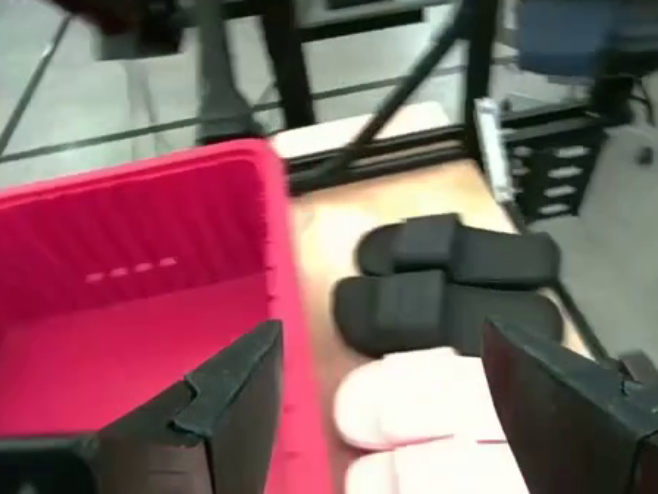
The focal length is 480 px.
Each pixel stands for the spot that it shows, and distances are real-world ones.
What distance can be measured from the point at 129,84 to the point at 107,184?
288.8cm

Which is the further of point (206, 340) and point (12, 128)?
point (12, 128)

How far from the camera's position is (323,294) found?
25.23 inches

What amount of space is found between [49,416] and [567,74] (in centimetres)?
182.1

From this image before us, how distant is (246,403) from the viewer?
0.242 ft

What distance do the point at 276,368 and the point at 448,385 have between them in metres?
0.41

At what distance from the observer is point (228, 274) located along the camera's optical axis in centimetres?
66.4

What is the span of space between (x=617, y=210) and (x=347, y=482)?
5.822 ft

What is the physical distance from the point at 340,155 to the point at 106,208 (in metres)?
0.36

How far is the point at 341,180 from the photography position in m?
0.78

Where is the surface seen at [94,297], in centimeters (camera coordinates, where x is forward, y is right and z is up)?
(64.5, -31.6, -6.8)

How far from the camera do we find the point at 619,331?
146.9 cm

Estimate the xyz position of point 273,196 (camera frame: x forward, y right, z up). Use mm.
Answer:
(470, -54, 50)

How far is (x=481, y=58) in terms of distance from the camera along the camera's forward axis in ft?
2.17

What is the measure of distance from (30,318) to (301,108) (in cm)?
83.3

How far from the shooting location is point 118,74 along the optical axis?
3173 millimetres

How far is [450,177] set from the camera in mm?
763

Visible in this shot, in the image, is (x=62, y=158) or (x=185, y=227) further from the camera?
(x=62, y=158)

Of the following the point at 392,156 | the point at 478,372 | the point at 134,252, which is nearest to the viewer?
the point at 478,372

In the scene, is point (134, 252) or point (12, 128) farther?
point (12, 128)

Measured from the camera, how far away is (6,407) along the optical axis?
58.1 cm

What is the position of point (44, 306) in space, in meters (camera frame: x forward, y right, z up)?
(0.640, -0.380, -0.080)

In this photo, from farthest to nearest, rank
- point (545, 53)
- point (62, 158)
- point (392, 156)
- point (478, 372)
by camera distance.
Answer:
point (62, 158) → point (545, 53) → point (392, 156) → point (478, 372)
